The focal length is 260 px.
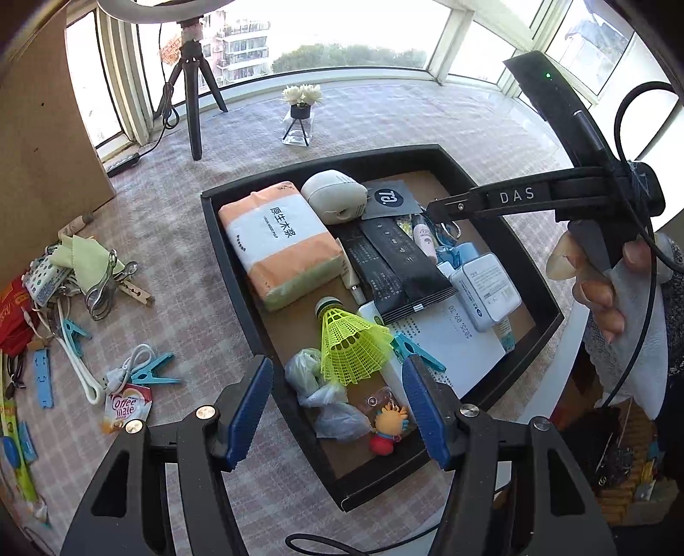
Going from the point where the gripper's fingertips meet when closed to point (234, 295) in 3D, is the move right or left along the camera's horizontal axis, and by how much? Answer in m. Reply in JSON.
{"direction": "left", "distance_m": 0.084}

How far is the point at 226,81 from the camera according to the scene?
371mm

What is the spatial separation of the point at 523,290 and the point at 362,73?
63.5cm

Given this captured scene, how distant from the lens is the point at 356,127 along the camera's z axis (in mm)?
405

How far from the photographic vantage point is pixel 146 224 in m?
0.262

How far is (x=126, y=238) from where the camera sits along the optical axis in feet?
0.819

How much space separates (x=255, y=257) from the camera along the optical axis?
215mm

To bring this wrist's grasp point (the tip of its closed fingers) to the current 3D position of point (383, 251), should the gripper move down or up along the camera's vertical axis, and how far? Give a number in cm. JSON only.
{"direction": "up", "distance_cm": 7.3}

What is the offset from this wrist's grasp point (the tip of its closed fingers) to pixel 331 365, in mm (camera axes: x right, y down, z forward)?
(-5, 25, 71)

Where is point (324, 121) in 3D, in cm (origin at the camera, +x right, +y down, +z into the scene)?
(-2.3, -30.1, 39.8)

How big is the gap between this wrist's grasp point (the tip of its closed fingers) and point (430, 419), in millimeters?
63

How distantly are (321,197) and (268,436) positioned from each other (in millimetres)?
232

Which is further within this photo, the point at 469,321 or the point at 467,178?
the point at 467,178

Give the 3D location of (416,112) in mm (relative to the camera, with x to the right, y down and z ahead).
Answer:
(180, -405, 481)

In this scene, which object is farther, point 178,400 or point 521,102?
point 521,102

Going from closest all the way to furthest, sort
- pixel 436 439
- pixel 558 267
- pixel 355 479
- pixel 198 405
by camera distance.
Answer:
pixel 436 439, pixel 558 267, pixel 355 479, pixel 198 405

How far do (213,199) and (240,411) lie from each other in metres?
0.231

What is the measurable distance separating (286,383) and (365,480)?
0.336 feet

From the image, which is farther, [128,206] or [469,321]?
[128,206]

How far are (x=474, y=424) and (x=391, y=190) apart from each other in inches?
12.18

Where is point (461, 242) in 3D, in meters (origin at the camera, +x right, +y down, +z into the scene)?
(0.170, -0.066, 0.328)

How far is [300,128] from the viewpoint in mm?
339

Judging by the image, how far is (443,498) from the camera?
0.638ft

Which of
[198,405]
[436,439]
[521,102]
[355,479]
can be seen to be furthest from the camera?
[521,102]

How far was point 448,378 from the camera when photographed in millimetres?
209

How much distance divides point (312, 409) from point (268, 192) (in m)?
0.208

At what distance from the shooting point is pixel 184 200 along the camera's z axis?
0.284 metres
